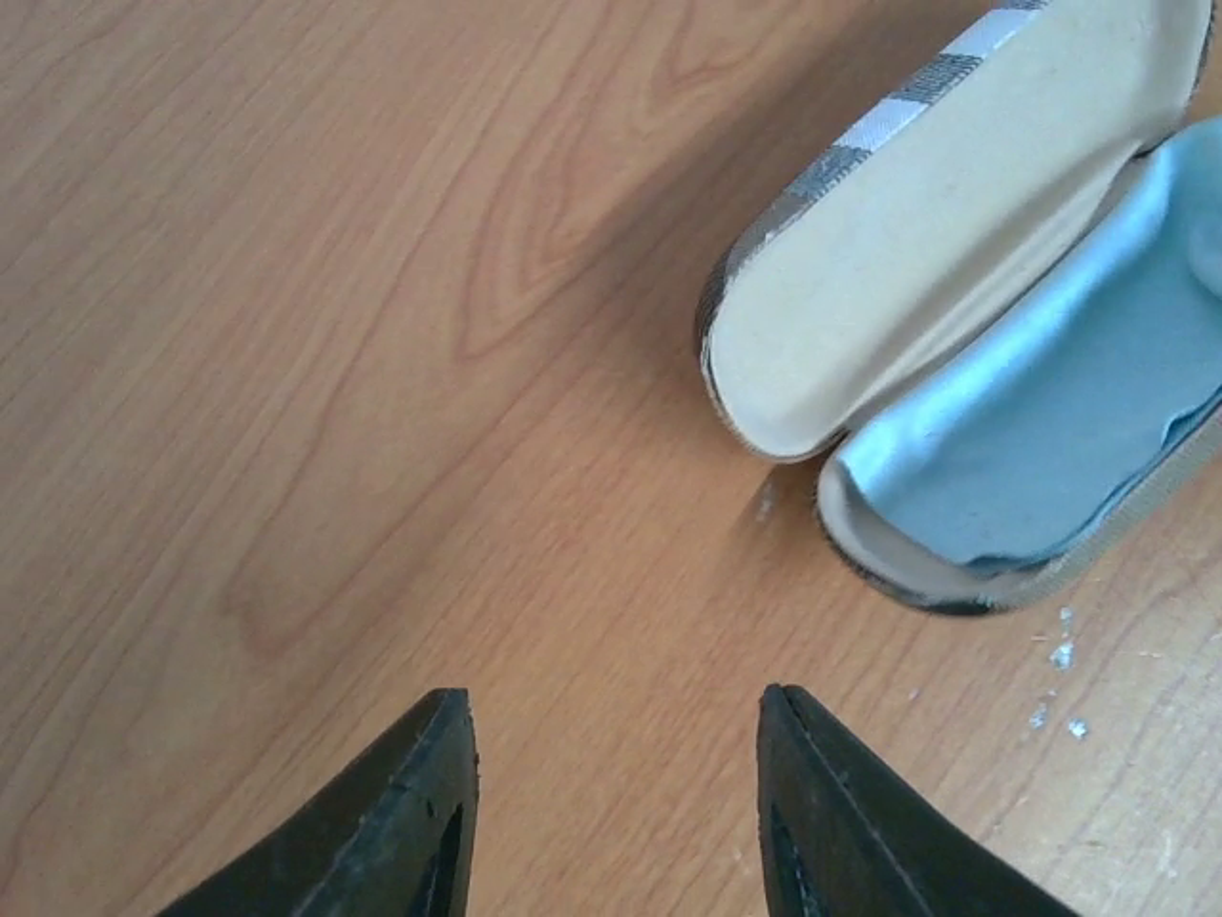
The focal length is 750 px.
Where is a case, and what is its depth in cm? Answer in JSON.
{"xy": [974, 304], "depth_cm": 18.4}
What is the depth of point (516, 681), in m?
0.18
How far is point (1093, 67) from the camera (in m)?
0.18
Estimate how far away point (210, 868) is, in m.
0.18
